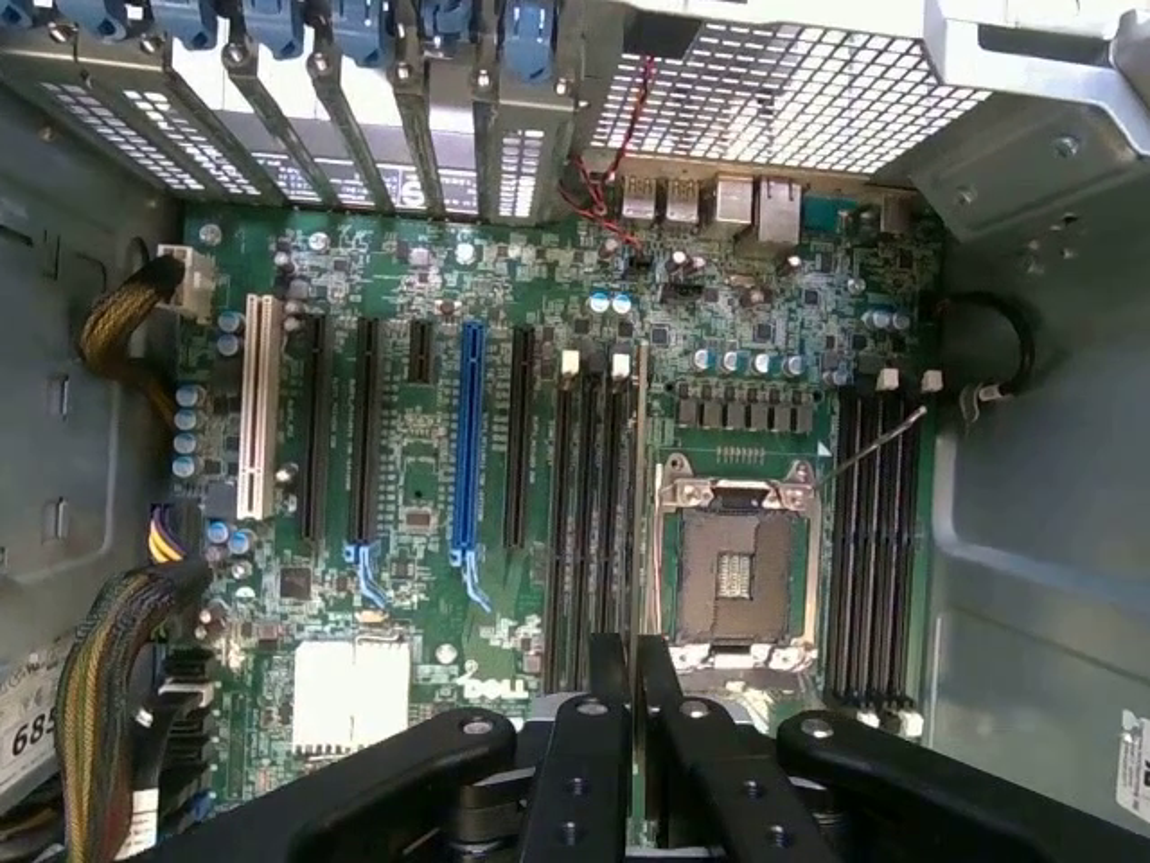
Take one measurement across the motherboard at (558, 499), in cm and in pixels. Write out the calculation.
Real size ≈ 30.4 cm
Endpoints: (179, 506), (915, 493)
Size in pixels = √((915 - 179)² + (506 - 493)²) = 736 px
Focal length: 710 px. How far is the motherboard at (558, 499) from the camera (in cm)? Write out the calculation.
Distance from the camera = focal length · real size / size in pixels = 710 · 30.4 / 736 = 29.3 cm
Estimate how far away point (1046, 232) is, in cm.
23.8
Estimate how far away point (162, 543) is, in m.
0.244
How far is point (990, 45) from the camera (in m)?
0.174
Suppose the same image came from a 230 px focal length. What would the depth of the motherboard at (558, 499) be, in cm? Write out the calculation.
Distance from the camera = focal length · real size / size in pixels = 230 · 30.4 / 736 = 9.5 cm
